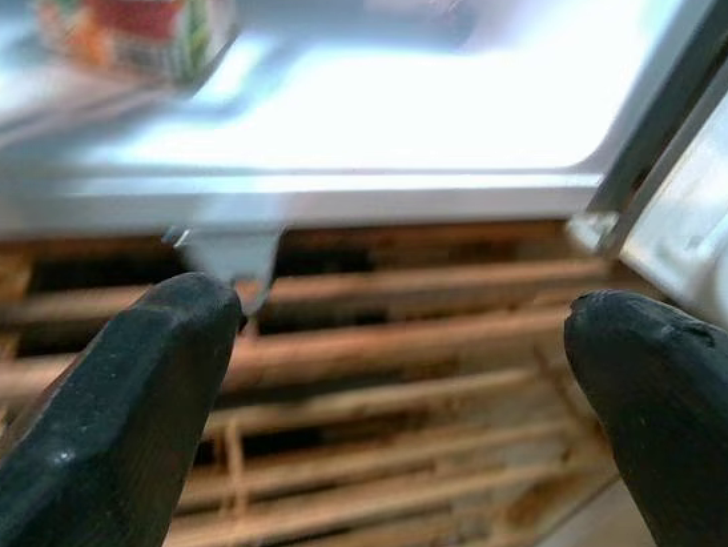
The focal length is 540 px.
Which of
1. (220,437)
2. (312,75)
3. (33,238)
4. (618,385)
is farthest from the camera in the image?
(220,437)

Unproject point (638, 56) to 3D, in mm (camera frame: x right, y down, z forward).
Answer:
(117, -93, 225)

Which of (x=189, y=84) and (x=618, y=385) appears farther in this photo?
(x=189, y=84)

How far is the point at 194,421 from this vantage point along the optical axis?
0.269 feet

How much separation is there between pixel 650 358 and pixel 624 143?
20.0 cm

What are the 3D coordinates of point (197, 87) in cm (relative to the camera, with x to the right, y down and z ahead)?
(-7.4, -8.3, 23.6)

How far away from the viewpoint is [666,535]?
7.7 centimetres

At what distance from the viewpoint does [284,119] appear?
0.768 feet

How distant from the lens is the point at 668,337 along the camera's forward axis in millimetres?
73

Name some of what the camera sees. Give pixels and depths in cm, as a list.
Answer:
- carton [131, 5]: 22.3 cm

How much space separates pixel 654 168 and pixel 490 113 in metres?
0.079

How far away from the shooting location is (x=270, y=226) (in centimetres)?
22.2

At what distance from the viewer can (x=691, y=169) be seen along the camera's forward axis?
212 mm

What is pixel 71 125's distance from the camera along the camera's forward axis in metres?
0.203

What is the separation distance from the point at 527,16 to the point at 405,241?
5.81 inches

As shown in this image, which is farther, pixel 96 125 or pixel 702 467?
pixel 96 125

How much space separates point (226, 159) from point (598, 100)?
0.561 feet

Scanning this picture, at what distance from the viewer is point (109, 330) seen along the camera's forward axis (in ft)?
0.234
